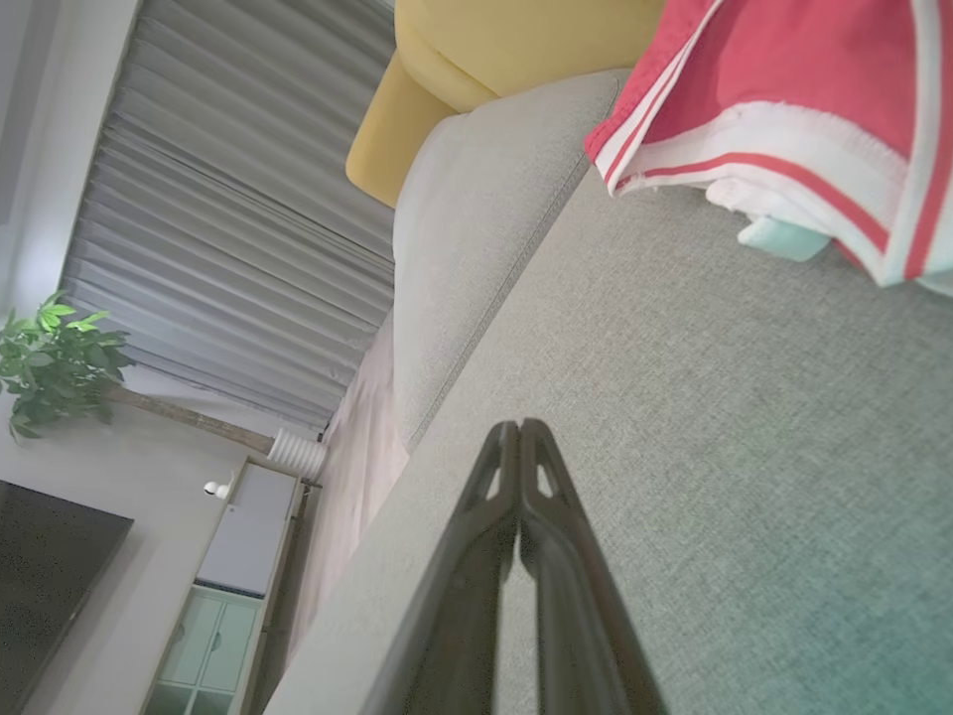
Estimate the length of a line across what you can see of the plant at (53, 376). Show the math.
Physical size: about 73.7 cm
Edge pixels: (29, 438), (77, 317)
Size in the image = sqrt((77 - 29)^2 + (438 - 317)^2) = 130 px
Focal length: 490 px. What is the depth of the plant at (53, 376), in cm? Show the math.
Depth = focal length * physical size / size in the image = 490 * 73.7 / 130 = 277.8 cm
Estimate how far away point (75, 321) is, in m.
2.836
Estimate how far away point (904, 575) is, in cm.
10.6
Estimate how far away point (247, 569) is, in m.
2.359
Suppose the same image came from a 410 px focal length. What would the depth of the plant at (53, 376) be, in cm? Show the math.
Depth = focal length * physical size / size in the image = 410 * 73.7 / 130 = 232.4 cm
